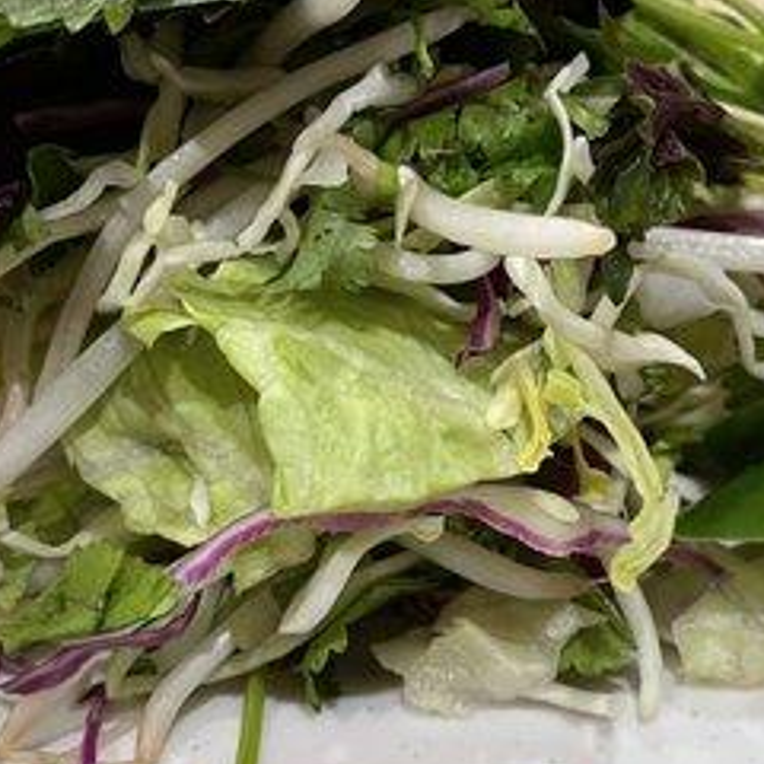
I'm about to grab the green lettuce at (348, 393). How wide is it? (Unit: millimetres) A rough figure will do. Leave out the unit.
33
